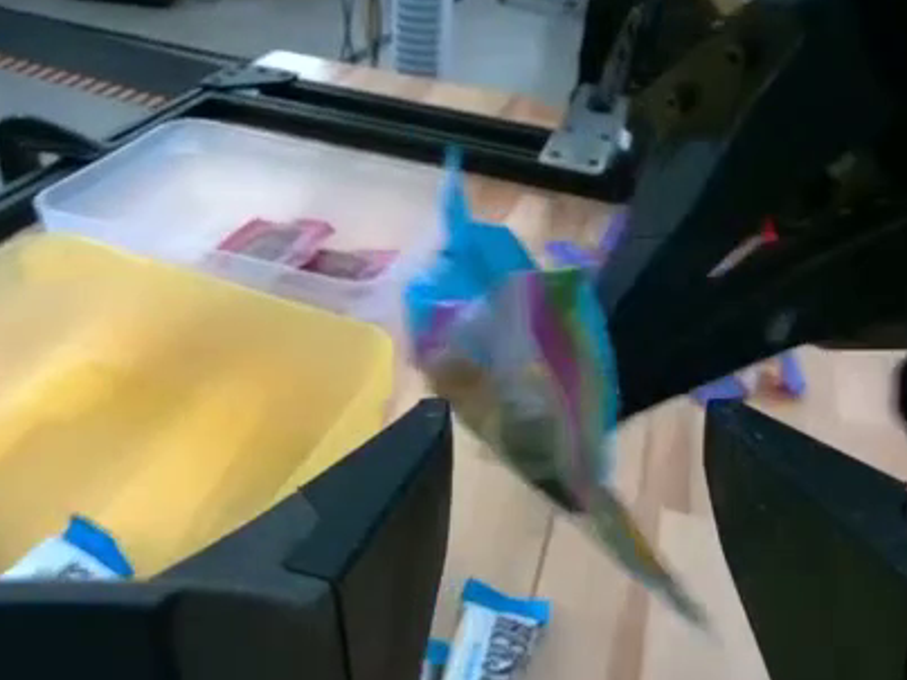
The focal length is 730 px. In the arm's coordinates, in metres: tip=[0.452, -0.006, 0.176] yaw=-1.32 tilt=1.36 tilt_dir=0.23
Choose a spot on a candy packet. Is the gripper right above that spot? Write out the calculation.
Candy packet: pixel (521, 372)
Where the gripper would land: (582, 429)
Error right in the picture ≈ -0.011 m
Error up in the picture ≈ -0.003 m
Picture right, in the arm's axes = (cos(yaw), sin(yaw)) = (cos(-1.32), sin(-1.32)) = (0.248, -0.969)
Picture up, in the arm's axes = (-sin(yaw), cos(yaw)) = (0.969, 0.248)
Move = error right × picture right + error up × picture up = -0.011 × (0.248, -0.969) + (-0.003) × (0.969, 0.248) = (-0.006, 0.010) m
New position = tip + move = (0.452, -0.006) + (-0.006, 0.010) = (0.446, 0.004) m
Length of the move = √((-0.006)² + 0.010²) = 0.012 m
Lined up (within 0.02 m)? 0.012 < 0.02, so yes
